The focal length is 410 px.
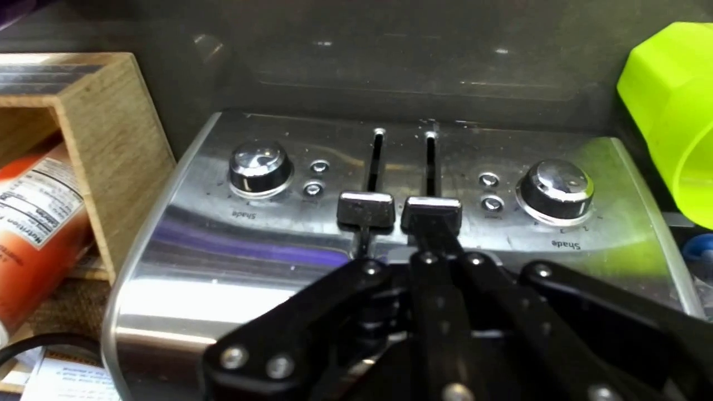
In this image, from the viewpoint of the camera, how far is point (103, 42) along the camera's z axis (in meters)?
0.32

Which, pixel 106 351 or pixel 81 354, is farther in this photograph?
pixel 81 354

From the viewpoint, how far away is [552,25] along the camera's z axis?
272mm

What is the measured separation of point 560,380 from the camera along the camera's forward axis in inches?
2.89

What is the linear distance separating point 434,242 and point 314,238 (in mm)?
89

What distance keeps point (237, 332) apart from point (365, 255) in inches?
4.76

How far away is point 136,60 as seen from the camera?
324 millimetres

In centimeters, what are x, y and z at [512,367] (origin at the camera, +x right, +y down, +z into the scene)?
(3.3, 3.5, 8.6)

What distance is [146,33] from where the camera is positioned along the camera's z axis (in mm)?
309

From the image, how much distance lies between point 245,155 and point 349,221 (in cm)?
7.4

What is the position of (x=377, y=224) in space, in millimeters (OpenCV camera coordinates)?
(10, 13, 217)

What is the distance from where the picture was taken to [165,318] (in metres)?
0.19

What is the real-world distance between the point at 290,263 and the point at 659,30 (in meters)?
0.28

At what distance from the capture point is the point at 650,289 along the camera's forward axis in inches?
7.67

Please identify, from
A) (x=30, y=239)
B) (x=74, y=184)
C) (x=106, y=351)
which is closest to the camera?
(x=106, y=351)

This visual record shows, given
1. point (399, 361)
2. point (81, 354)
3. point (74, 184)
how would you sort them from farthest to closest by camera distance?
point (81, 354)
point (74, 184)
point (399, 361)

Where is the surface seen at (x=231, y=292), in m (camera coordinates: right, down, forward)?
(-0.061, 0.044, 0.196)

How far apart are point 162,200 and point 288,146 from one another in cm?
8.2

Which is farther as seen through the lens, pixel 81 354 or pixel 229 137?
pixel 81 354

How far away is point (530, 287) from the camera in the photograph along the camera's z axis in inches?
4.59

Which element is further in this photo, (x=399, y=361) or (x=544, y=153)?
(x=544, y=153)

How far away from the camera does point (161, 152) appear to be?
0.35m

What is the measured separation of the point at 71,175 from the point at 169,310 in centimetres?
15.0
